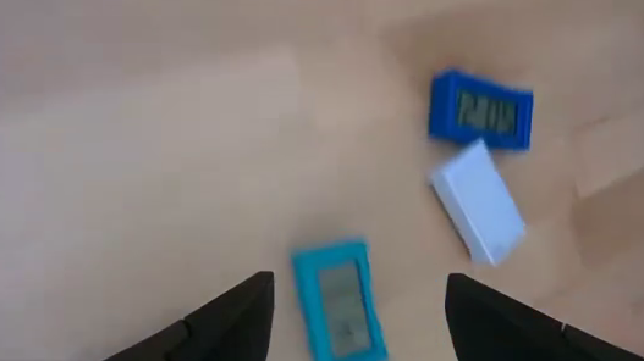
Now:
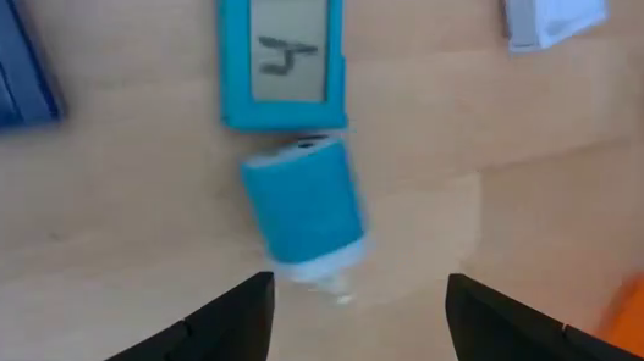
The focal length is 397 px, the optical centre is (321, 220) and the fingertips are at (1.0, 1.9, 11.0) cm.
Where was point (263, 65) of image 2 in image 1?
[334, 332]
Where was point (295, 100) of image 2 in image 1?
[356, 349]
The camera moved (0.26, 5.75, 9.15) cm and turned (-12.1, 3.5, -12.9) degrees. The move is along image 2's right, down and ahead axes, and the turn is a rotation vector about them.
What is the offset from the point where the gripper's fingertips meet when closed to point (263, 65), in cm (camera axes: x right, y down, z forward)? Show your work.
Match in image 1: (334, 332)
Lens distortion: small
Without the rotation = (334, 332) rotated by (12.1, -3.5, 12.9) degrees = (295, 243)
Parallax in y = 243 − 65 = 178 px
Pixels from centre = 243 − 220 = 23 px
Depth = (focal length × move down − pixels from centre × move ahead) ÷ parallax = (397 × 5.75 − 23 × 9.15) ÷ 178 = (2282.75 − 210.45) ÷ 178 = 2072.3 ÷ 178 = 11.6 cm
Right of the camera = (x − centre x) × depth ÷ focal length = (263 − 321) × 11.6 ÷ 397 = -1.7 cm
Down from the camera = (y − centre y) × depth ÷ focal length = (65 − 220) × 11.6 ÷ 397 = -4.5 cm
Offset = (right, down, depth) − fingertips = (-1.7, -4.5, 11.6) − (1.0, 1.9, 11.0) = (-2.7, -6.4, 0.6) cm
If I closed now, would that point be between the fingertips? no
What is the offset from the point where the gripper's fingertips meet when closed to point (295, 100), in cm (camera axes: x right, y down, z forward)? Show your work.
Match in image 1: (356, 349)
Lens distortion: small
Without the rotation = (356, 349) rotated by (12.1, -3.5, 12.9) degrees = (312, 263)
Parallax in y = 263 − 100 = 163 px
Pixels from centre = 263 − 220 = 43 px
Depth = (focal length × move down − pixels from centre × move ahead) ÷ parallax = (397 × 5.75 − 43 × 9.15) ÷ 163 = (2282.75 − 393.45) ÷ 163 = 1889.3 ÷ 163 = 11.6 cm
Right of the camera = (x − centre x) × depth ÷ focal length = (295 − 321) × 11.6 ÷ 397 = -0.8 cm
Down from the camera = (y − centre y) × depth ÷ focal length = (100 − 220) × 11.6 ÷ 397 = -3.5 cm
Offset = (right, down, depth) − fingertips = (-0.8, -3.5, 11.6) − (1.0, 1.9, 11.0) = (-1.8, -5.4, 0.6) cm
If I closed now, would that point be between the fingertips? no
